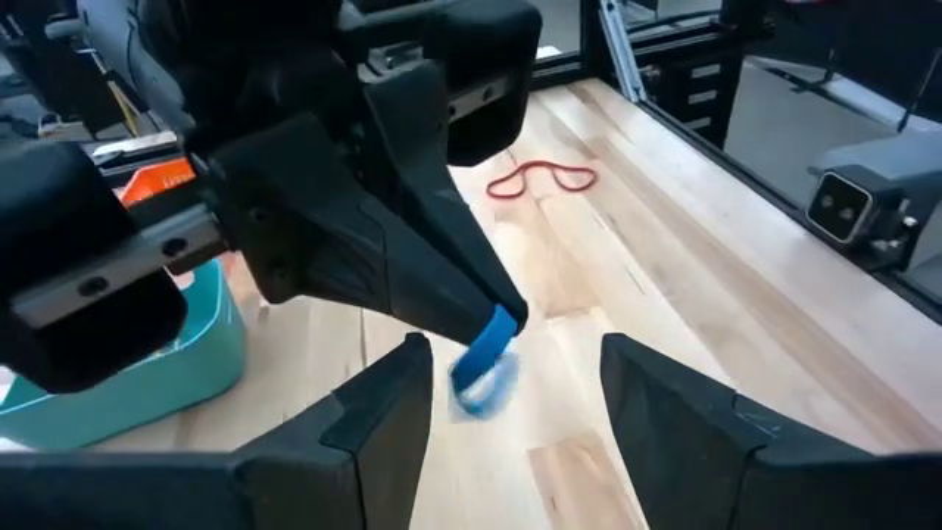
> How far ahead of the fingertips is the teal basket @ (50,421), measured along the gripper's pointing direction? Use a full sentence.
The approach depth from the fingertips to the teal basket @ (50,421) is about 137 millimetres.
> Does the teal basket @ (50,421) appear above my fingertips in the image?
No.
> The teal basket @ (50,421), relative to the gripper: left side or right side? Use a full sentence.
Compared with the jaws, the teal basket @ (50,421) is off to the left.
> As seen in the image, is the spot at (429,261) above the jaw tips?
Yes.
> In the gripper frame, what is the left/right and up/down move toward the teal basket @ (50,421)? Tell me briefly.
Go 264 millimetres to the left and 126 millimetres down.
